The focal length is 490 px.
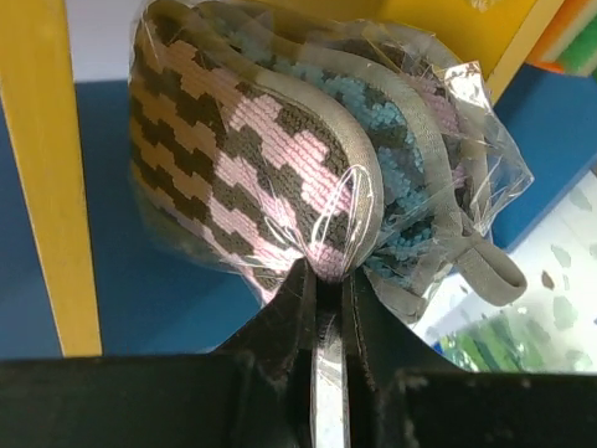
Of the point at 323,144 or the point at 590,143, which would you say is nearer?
the point at 323,144

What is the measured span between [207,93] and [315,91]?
0.035 metres

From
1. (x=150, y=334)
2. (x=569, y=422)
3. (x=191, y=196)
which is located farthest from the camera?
(x=150, y=334)

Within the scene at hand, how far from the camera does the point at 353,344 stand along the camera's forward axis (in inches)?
3.41

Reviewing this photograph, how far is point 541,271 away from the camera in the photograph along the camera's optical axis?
31.1 cm

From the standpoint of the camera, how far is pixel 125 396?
33mm

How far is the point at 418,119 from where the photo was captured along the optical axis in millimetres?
128

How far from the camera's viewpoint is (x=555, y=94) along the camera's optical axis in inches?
10.49

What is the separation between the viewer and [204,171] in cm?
15.4

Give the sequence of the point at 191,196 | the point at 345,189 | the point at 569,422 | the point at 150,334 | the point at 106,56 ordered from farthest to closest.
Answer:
1. the point at 106,56
2. the point at 150,334
3. the point at 191,196
4. the point at 345,189
5. the point at 569,422

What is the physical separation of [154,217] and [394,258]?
8.8 cm

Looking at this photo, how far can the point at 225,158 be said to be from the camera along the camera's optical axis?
5.76 inches

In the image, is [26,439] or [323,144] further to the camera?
[323,144]

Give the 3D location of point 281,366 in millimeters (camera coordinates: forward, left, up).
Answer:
(74, 3, -21)

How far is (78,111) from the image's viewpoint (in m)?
0.297

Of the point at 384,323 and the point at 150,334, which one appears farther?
the point at 150,334

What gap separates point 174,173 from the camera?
16.3cm

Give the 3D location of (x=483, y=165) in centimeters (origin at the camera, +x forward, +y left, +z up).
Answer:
(14.2, -5.5, 1.8)

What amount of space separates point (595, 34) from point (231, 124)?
190mm

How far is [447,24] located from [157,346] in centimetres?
17.6

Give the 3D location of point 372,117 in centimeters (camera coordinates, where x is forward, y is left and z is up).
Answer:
(13.0, -2.0, 2.9)

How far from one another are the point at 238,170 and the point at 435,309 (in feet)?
1.029

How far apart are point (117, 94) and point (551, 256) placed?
295 millimetres
